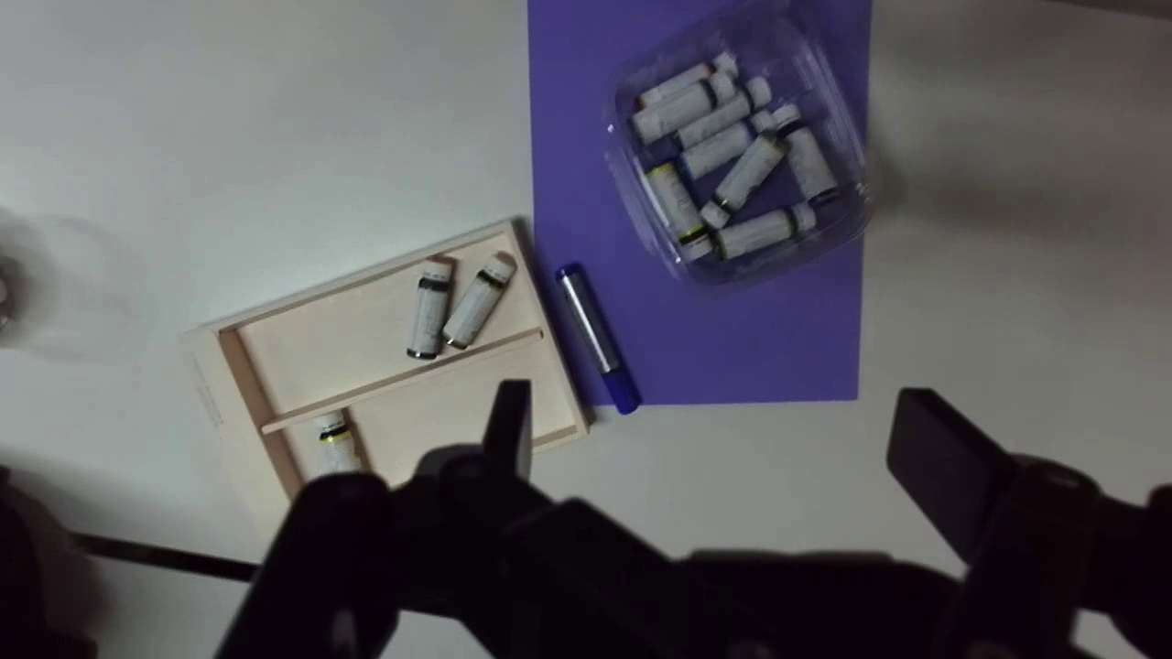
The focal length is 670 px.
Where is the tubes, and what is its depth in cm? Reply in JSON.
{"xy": [430, 308], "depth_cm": 52.0}
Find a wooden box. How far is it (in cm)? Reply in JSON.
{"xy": [311, 366], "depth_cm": 55.2}
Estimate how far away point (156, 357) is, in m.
0.559
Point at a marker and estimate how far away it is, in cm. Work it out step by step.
Position in the image: (594, 330)
Edges: (566, 265), (631, 412)
Size in pixels = sqrt((631 - 566)^2 + (412 - 265)^2) = 161 px
Actual size: about 12.8 cm
Depth = focal length * actual size / size in pixels = 670 * 12.8 / 161 = 53.3 cm
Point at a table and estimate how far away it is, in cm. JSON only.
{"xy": [183, 138], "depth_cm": 53.4}
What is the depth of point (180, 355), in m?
0.530
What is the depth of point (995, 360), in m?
0.541
